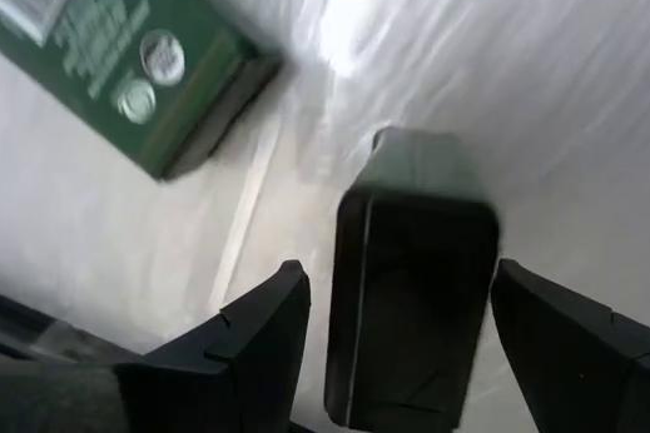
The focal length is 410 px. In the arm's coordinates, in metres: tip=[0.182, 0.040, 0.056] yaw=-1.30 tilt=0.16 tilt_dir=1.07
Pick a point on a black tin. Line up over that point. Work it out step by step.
Black tin: pixel (415, 294)
Going straight down, the gripper lands at: (398, 284)
Error right in the picture: about 0.004 m
Error up in the picture: about 0.005 m (as if seen from straight overhead; perspective puts the point's pixel below the landing spot)
Picture right, in the arm's axes = (cos(yaw), sin(yaw)) = (cos(-1.30), sin(-1.30)) = (0.267, -0.964)
Picture up, in the arm's axes = (-sin(yaw), cos(yaw)) = (0.964, 0.267)
Move = error right * picture right + error up * picture up = 0.004 * (0.267, -0.964) + 0.005 * (0.964, 0.267) = (0.006, -0.003) m
Goal = tip + move = (0.182, 0.040) + (0.006, -0.003) = (0.188, 0.037) m
Length of the move = sqrt(0.006^2 + (-0.003)^2) = 0.007 m
Lined up to begin with (within 0.02 m)? 0.007 < 0.02, so yes
